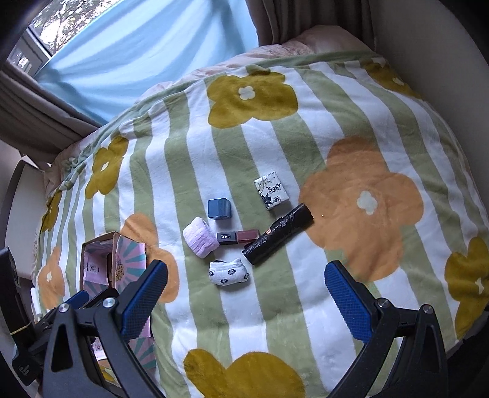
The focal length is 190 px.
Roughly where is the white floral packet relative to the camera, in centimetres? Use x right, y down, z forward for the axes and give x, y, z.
4.9, -3.3, 34.0
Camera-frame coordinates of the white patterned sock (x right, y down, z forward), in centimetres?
-2.7, 10.8, 30.2
